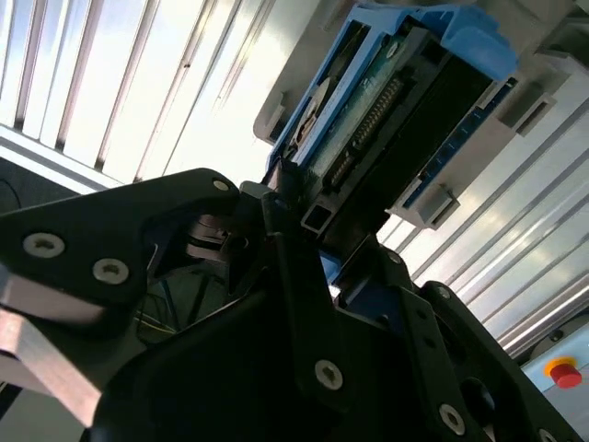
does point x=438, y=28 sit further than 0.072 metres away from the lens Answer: Yes.
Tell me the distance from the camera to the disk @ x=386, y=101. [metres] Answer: Roughly 0.109 metres from the viewpoint.
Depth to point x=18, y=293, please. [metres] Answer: I'd say 0.063 metres.
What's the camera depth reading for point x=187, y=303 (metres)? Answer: About 1.478 metres from the camera.
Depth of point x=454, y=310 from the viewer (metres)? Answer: I'd estimate 0.115 metres.
